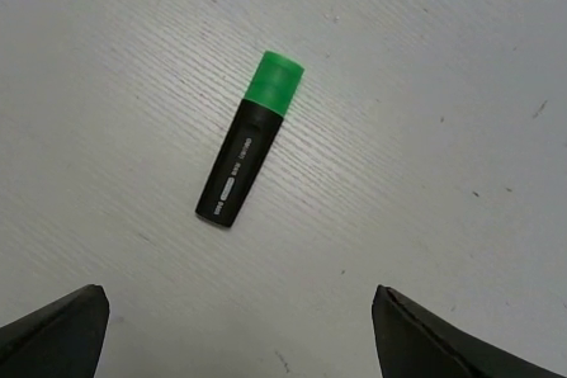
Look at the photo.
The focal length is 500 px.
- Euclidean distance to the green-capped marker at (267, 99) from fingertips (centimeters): 17
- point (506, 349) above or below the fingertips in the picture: below
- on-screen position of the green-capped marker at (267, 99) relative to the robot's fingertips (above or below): above
